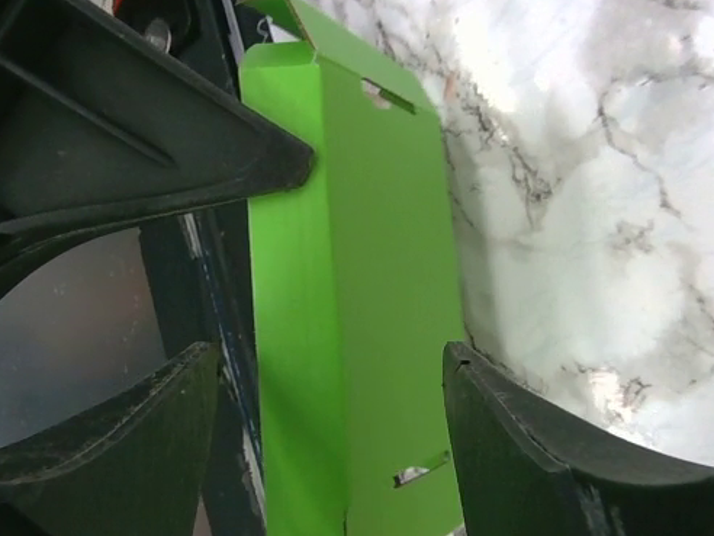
range to the spot at (351, 106)	6.8 inches
the spot at (623, 6) distance to camera	8.8 inches
real distance the spot at (602, 199) to the spot at (626, 83)	1.8 inches
